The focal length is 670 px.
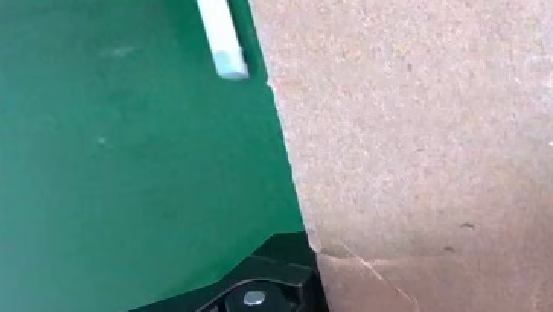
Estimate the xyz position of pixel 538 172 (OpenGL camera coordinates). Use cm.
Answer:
(4.7, -0.3, -11.3)

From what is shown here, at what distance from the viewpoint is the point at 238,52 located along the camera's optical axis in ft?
3.828

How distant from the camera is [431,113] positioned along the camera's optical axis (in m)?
0.118

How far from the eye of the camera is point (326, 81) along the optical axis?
124 millimetres

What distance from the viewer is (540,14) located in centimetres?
10.5

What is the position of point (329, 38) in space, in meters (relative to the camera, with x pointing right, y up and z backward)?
(0.010, 0.021, -0.122)

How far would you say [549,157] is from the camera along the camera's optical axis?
11.1cm

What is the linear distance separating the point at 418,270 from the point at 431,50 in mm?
43

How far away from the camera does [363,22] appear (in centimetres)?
11.8

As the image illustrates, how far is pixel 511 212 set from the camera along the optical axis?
0.383 feet

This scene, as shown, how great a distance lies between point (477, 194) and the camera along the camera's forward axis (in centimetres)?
11.8

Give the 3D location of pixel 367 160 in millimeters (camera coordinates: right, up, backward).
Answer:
(18, -1, -126)

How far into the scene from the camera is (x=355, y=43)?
120mm
